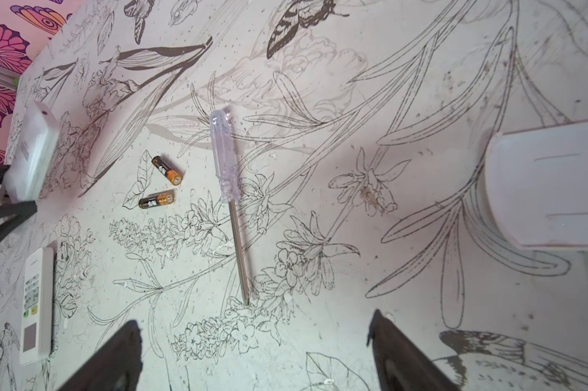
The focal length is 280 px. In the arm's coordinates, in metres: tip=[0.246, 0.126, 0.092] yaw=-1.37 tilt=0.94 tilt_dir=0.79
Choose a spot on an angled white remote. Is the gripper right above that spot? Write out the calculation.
Angled white remote: pixel (39, 265)
Spot straight below the gripper: (340, 305)
Error right in the picture ≈ -0.399 m
Error up in the picture ≈ 0.018 m
Picture right, in the arm's axes = (cos(yaw), sin(yaw)) = (cos(-1.37), sin(-1.37)) = (0.199, -0.980)
Picture up, in the arm's axes = (-sin(yaw), cos(yaw)) = (0.980, 0.199)
Move = error right × picture right + error up × picture up = -0.399 × (0.199, -0.980) + 0.018 × (0.980, 0.199) = (-0.062, 0.395) m
Goal = tip + move = (0.246, 0.126) + (-0.062, 0.395) = (0.184, 0.521) m
Distance to move = √((-0.062)² + 0.395²) = 0.400 m
Lined up (within 0.02 m)? 0.400 ≥ 0.02, so no
